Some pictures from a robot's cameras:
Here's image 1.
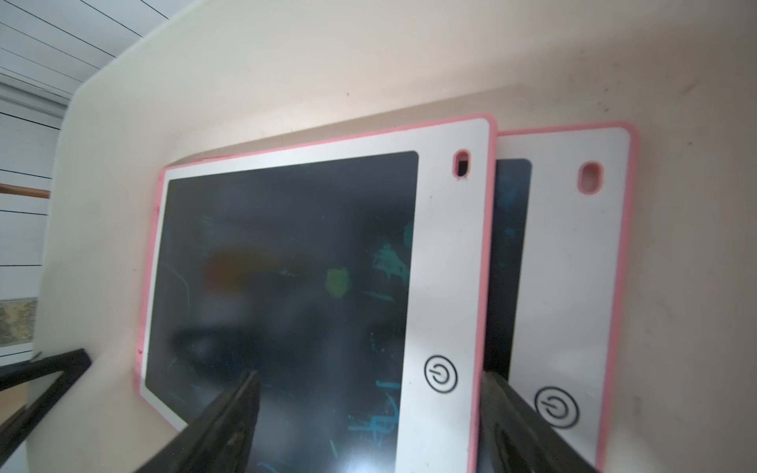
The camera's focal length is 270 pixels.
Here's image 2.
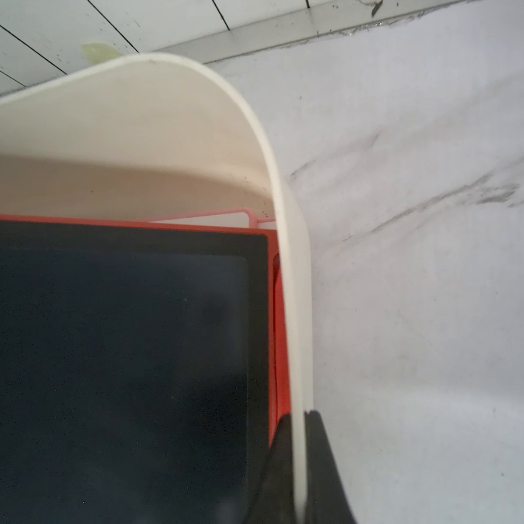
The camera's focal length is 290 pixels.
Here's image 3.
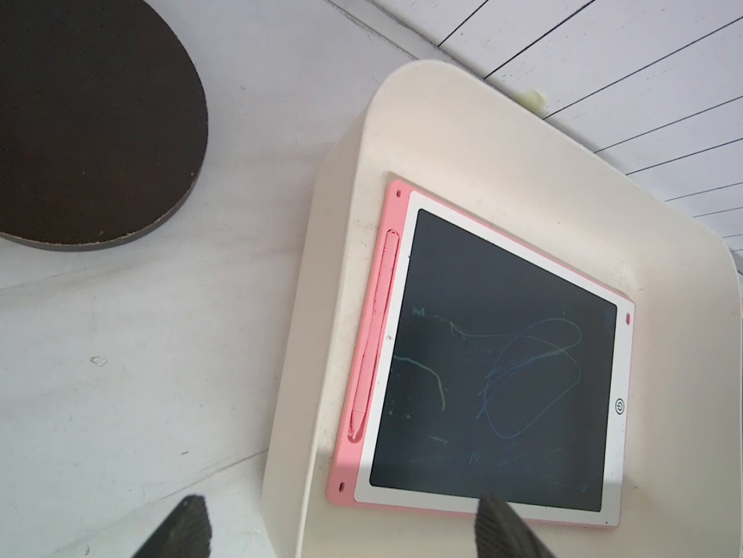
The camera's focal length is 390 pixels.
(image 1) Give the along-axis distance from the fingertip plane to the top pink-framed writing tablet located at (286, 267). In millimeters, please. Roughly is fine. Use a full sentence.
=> Moving straight along its axis, the tool tip reaches the level of the top pink-framed writing tablet located at (286, 267) after 58 millimetres.
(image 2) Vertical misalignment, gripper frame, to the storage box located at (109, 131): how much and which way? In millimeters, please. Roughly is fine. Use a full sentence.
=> In the wrist camera image, the vertical offset of the storage box located at (109, 131) from the gripper's pointing line is 80 millimetres up.
